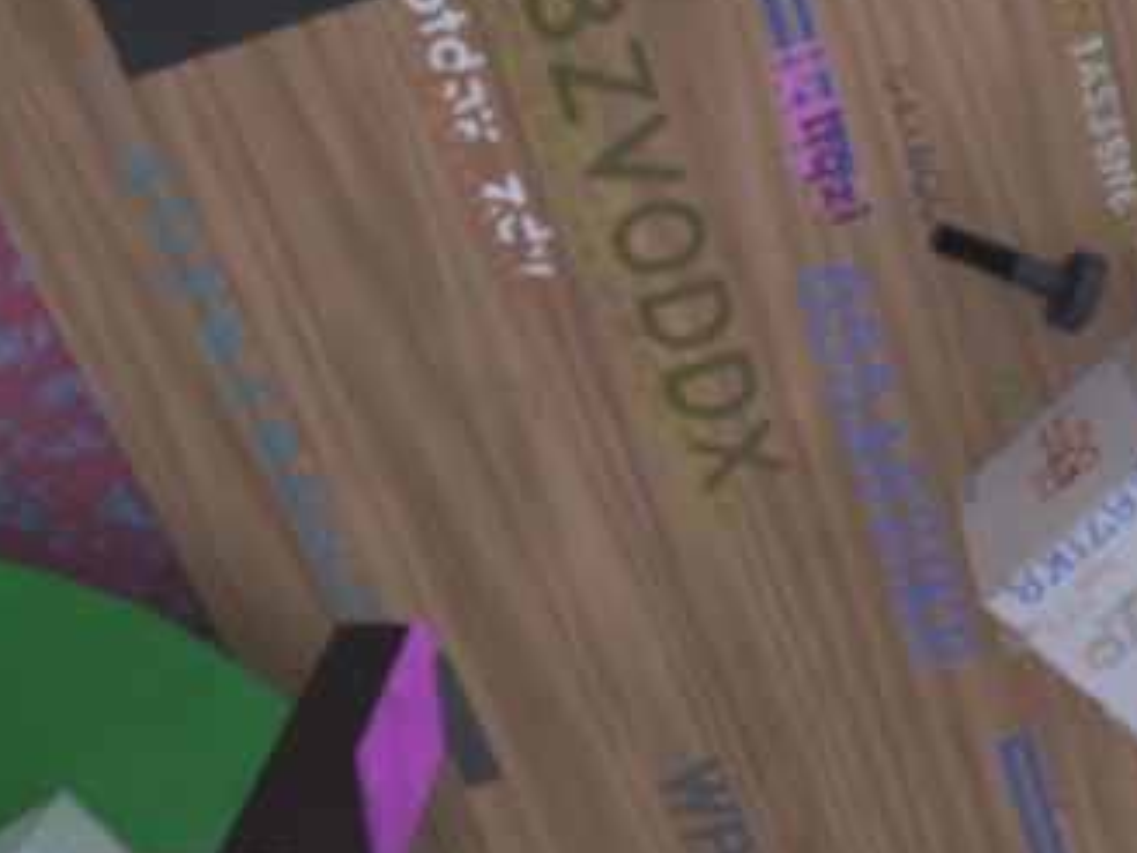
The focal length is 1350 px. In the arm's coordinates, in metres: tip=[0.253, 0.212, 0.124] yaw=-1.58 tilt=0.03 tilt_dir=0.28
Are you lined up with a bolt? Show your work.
Bolt: pixel (1031, 275)
Where the gripper would land: (843, 349)
Gap right in the image ~ 0.031 m
Gap up in the image ~ 0.017 m
Image right, in the arm's axes = (cos(yaw), sin(yaw)) = (cos(-1.58), sin(-1.58)) = (-0.009, -1.000)
Image up, in the arm's axes = (-sin(yaw), cos(yaw)) = (1.000, -0.009)
Move = gap right * image right + gap up * image up = 0.031 * (-0.009, -1.000) + 0.017 * (1.000, -0.009) = (0.017, -0.031) m
New position = tip + move = (0.253, 0.212) + (0.017, -0.031) = (0.270, 0.181) m
Distance to move = sqrt(0.017**2 + (-0.031)**2) = 0.035 m
Lined up (within 0.02 m)? 0.035 >= 0.02, so no
